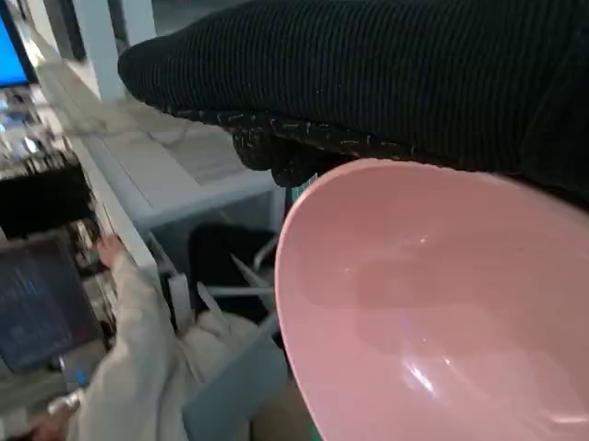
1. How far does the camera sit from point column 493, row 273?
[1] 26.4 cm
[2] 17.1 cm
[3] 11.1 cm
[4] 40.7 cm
3
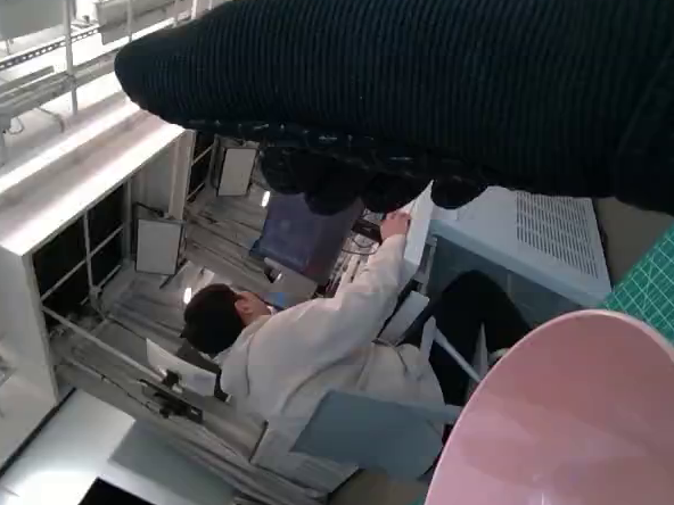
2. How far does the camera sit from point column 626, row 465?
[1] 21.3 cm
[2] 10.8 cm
1
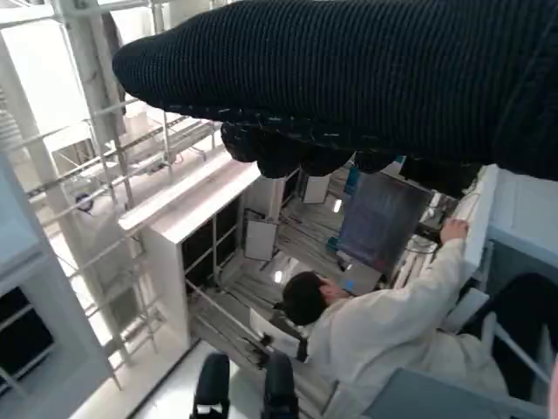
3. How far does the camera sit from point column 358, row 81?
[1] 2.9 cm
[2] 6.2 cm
2
